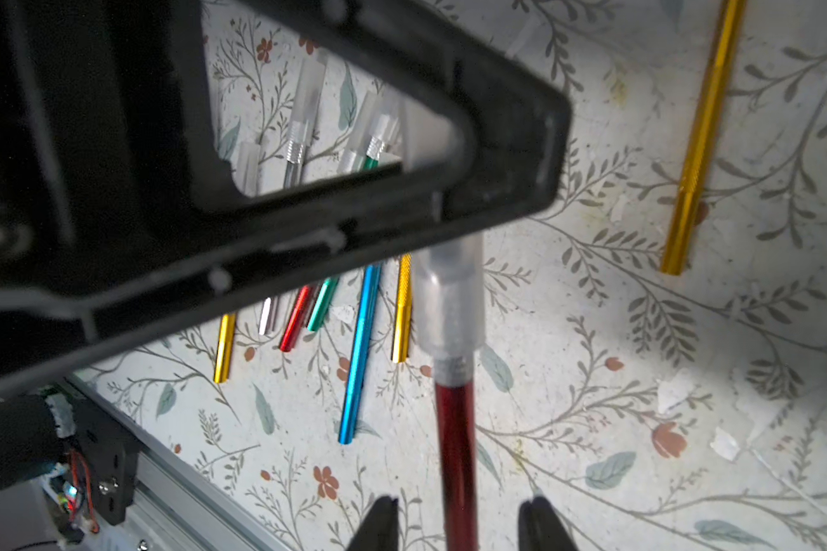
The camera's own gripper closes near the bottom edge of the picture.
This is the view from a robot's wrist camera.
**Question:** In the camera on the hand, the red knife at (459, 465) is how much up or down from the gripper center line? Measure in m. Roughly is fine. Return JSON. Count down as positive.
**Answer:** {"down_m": -0.02}

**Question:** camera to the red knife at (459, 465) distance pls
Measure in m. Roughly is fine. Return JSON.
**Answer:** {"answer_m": 0.08}

